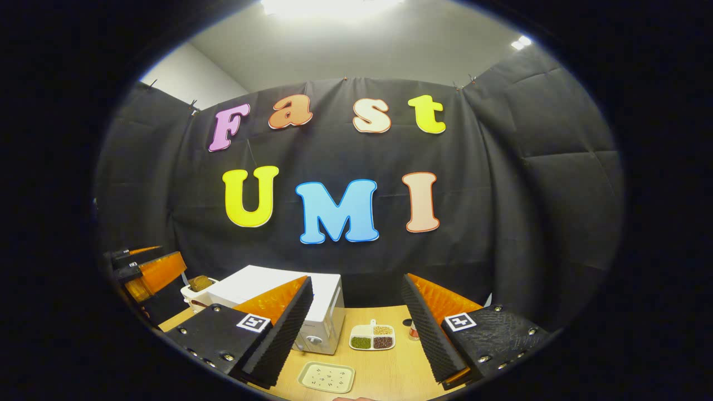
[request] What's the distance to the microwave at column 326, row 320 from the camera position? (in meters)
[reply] ~0.33 m
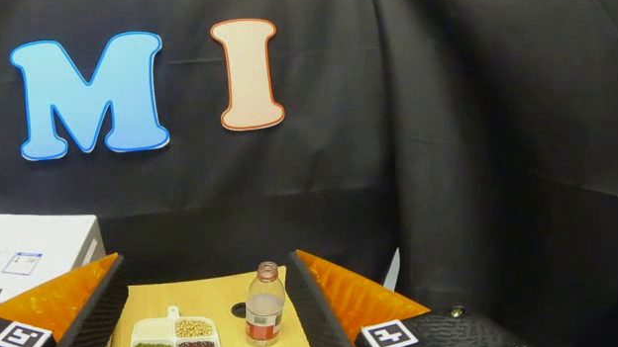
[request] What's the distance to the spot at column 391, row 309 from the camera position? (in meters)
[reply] ~0.10 m
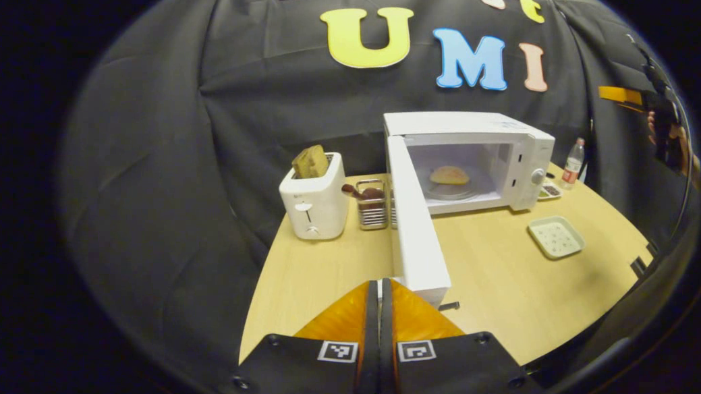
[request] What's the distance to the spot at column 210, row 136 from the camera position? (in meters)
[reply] ~0.67 m
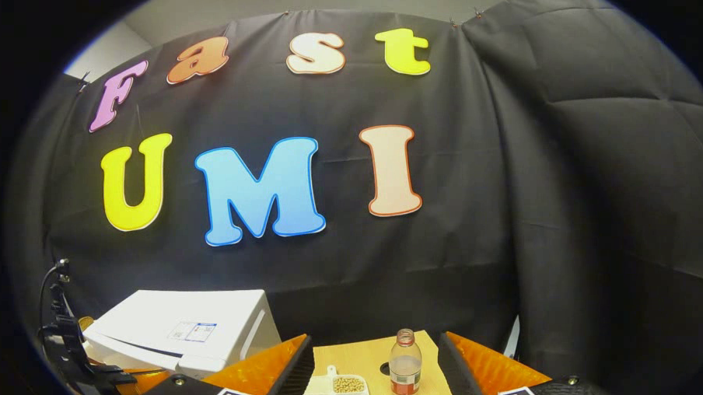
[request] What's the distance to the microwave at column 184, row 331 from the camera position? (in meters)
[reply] ~0.27 m
